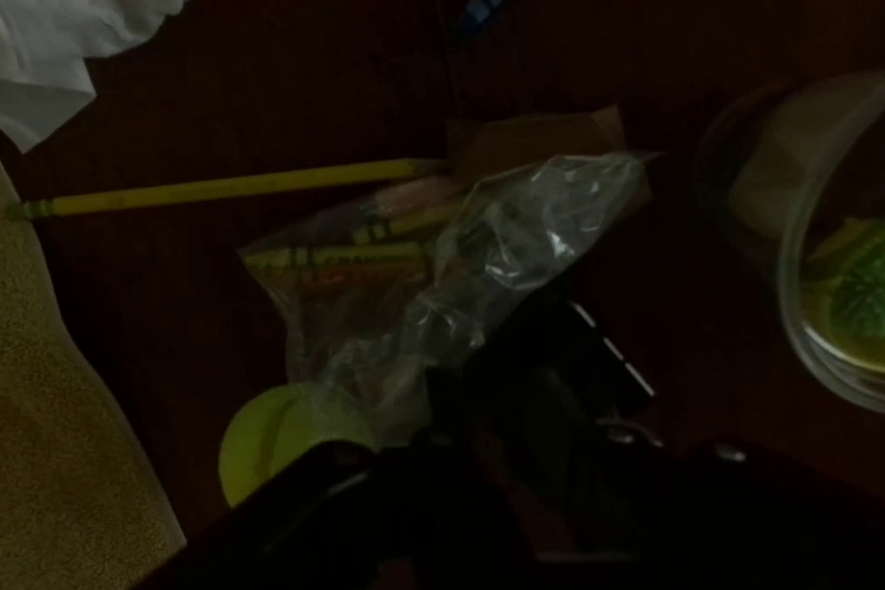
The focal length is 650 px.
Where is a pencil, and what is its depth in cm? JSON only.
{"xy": [223, 189], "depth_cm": 26.0}
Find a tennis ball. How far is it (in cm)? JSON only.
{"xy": [267, 436], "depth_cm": 25.1}
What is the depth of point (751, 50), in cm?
23.3
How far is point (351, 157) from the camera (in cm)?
25.4
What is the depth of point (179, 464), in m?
0.317
